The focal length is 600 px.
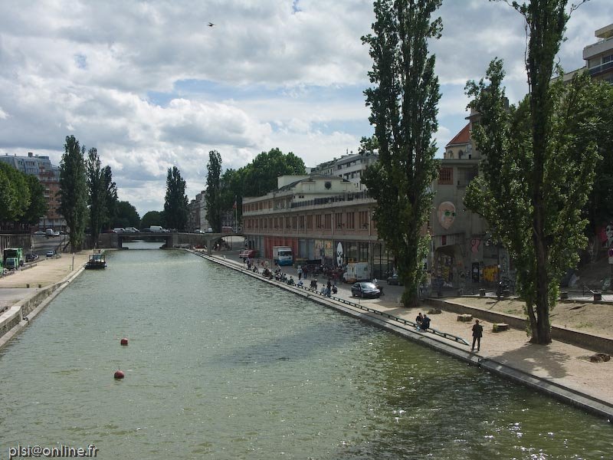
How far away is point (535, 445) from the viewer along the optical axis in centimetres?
1930

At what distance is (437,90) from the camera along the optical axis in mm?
46844

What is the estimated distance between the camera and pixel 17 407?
23.7 m

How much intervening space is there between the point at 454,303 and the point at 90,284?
4873cm

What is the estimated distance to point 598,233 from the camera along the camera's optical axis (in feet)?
171

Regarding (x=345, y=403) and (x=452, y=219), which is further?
(x=452, y=219)

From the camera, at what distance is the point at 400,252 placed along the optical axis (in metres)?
46.2

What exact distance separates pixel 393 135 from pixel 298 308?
638 inches

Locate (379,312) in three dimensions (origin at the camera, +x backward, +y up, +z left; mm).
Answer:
(-43594, -5963, -5297)

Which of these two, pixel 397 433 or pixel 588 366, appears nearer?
pixel 397 433

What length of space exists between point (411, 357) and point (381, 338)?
5179mm

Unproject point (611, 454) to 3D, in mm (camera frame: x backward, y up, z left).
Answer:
(-18203, -6775, -9230)

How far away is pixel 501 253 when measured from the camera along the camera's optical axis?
183 ft

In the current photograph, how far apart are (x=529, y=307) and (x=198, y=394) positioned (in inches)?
698

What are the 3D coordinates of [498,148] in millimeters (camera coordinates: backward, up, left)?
(-34219, 4637, -10907)

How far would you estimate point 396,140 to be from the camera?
47.0 m

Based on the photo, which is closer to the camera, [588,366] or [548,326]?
[588,366]

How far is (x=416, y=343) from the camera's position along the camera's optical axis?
3478 cm

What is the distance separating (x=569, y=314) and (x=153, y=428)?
25.6 metres

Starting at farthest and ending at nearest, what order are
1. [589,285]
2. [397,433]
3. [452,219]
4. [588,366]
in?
[452,219]
[589,285]
[588,366]
[397,433]

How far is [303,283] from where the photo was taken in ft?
220

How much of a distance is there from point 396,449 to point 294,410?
5.21 metres

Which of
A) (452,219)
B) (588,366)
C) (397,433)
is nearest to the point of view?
(397,433)
